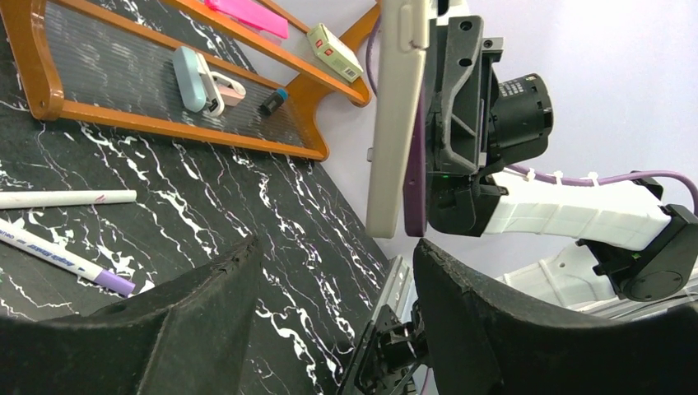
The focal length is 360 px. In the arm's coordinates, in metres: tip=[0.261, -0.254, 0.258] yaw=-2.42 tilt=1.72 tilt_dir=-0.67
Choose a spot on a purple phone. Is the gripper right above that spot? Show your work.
Purple phone: pixel (416, 188)
Going straight down, the gripper lands at: (336, 243)
Offset right in the image ≈ -0.004 m
Offset up in the image ≈ -0.003 m
Image right, in the arm's axes = (cos(yaw), sin(yaw)) = (cos(-2.42), sin(-2.42)) = (-0.751, -0.661)
Image up, in the arm's axes = (-sin(yaw), cos(yaw)) = (0.661, -0.751)
Move = offset right · image right + offset up · image up = -0.004 · (-0.751, -0.661) + (-0.003) · (0.661, -0.751) = (0.001, 0.005) m
New position = tip + move = (0.261, -0.254) + (0.001, 0.005) = (0.262, -0.249) m
Distance to move = √(0.001² + 0.005²) = 0.005 m
Lined up (within 0.02 m)? 0.005 < 0.02, so yes
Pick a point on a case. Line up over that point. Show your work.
Case: pixel (394, 123)
Going straight down, the gripper lands at: (336, 243)
Offset right in the image ≈ -0.031 m (as if seen from straight overhead; perspective puts the point's pixel right of the landing spot)
Offset up in the image ≈ -0.006 m (as if seen from straight overhead; perspective puts the point's pixel above the landing spot)
Image right, in the arm's axes = (cos(yaw), sin(yaw)) = (cos(-2.42), sin(-2.42)) = (-0.751, -0.661)
Image up, in the arm's axes = (-sin(yaw), cos(yaw)) = (0.661, -0.751)
Move = offset right · image right + offset up · image up = -0.031 · (-0.751, -0.661) + (-0.006) · (0.661, -0.751) = (0.019, 0.025) m
New position = tip + move = (0.261, -0.254) + (0.019, 0.025) = (0.280, -0.229) m
Distance to move = √(0.019² + 0.025²) = 0.031 m
Lined up before the move (within 0.02 m)? 0.031 ≥ 0.02, so no
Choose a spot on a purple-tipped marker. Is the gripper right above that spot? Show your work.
Purple-tipped marker: pixel (67, 258)
Going straight down, the gripper lands at: (336, 243)
Offset right in the image ≈ -0.062 m
Offset up in the image ≈ 0.087 m (as if seen from straight overhead; perspective puts the point's pixel below the landing spot)
Image right, in the arm's axes = (cos(yaw), sin(yaw)) = (cos(-2.42), sin(-2.42)) = (-0.751, -0.661)
Image up, in the arm's axes = (-sin(yaw), cos(yaw)) = (0.661, -0.751)
Move = offset right · image right + offset up · image up = -0.062 · (-0.751, -0.661) + 0.087 · (0.661, -0.751) = (0.104, -0.024) m
New position = tip + move = (0.261, -0.254) + (0.104, -0.024) = (0.365, -0.278) m
Distance to move = √(0.104² + (-0.024)²) = 0.107 m
Lined up (within 0.02 m)? 0.107 ≥ 0.02, so no
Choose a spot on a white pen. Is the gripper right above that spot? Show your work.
White pen: pixel (67, 197)
Going straight down, the gripper lands at: (336, 243)
Offset right in the image ≈ -0.093 m
Offset up in the image ≈ 0.138 m
Image right, in the arm's axes = (cos(yaw), sin(yaw)) = (cos(-2.42), sin(-2.42)) = (-0.751, -0.661)
Image up, in the arm's axes = (-sin(yaw), cos(yaw)) = (0.661, -0.751)
Move = offset right · image right + offset up · image up = -0.093 · (-0.751, -0.661) + 0.138 · (0.661, -0.751) = (0.161, -0.042) m
New position = tip + move = (0.261, -0.254) + (0.161, -0.042) = (0.422, -0.296) m
Distance to move = √(0.161² + (-0.042)²) = 0.166 m
Lined up (within 0.02 m)? 0.166 ≥ 0.02, so no
